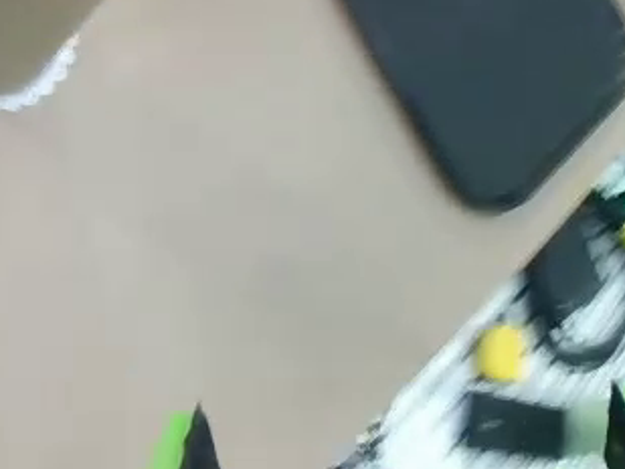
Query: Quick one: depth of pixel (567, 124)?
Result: about 64.4 centimetres
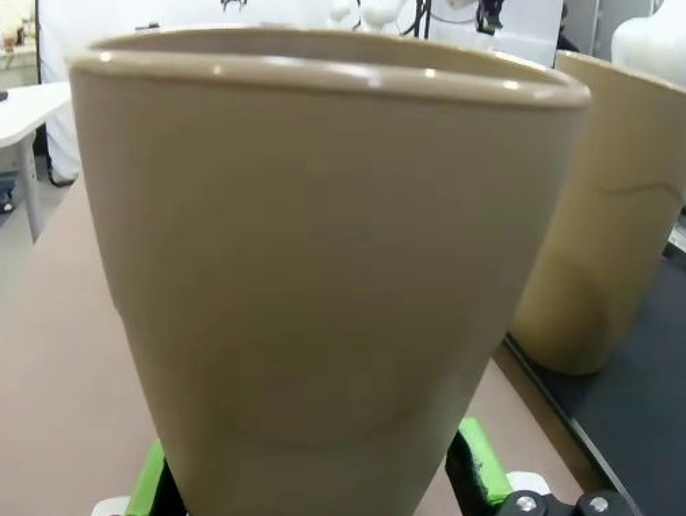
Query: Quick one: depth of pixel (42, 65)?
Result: about 243.6 centimetres
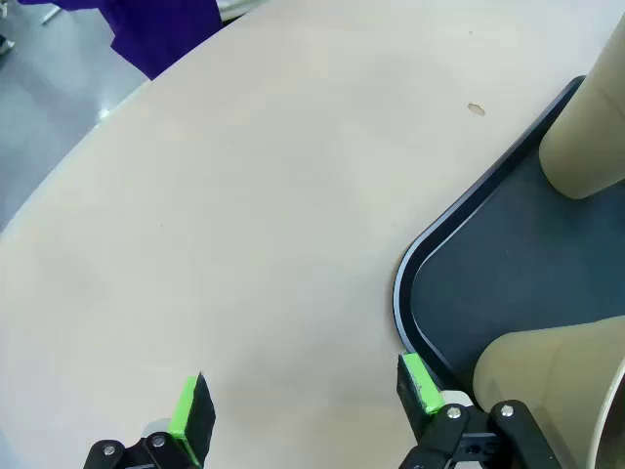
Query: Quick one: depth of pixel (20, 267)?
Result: about 28.1 centimetres
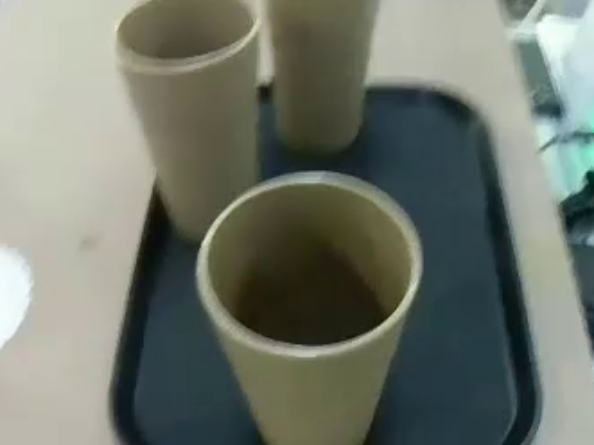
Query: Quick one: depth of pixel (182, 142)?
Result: about 38.2 centimetres
